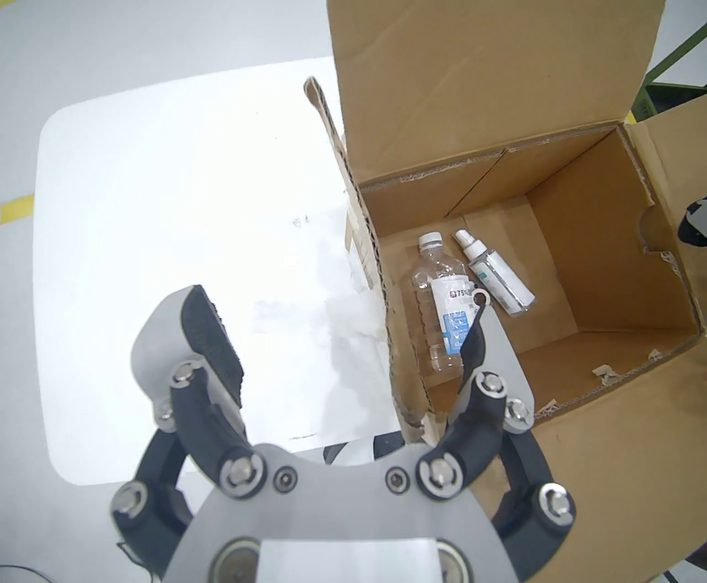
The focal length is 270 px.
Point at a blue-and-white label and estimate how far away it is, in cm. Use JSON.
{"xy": [442, 298], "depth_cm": 31.7}
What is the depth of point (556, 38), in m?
0.179
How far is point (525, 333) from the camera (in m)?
0.375
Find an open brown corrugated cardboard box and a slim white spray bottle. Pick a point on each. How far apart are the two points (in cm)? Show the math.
Open brown corrugated cardboard box: pixel (559, 182), depth ~ 34.1 cm
Slim white spray bottle: pixel (495, 275), depth ~ 34.7 cm
Gap across the image ~ 15.5 cm
Depth gap = 34.7 - 34.1 = 0.6 cm
Total distance = sqrt(gap across the image**2 + depth gap**2) = sqrt(15.5**2 + 0.6**2) = 15.5 cm
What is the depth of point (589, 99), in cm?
22.3
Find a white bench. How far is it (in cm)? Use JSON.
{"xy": [164, 194], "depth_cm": 38.5}
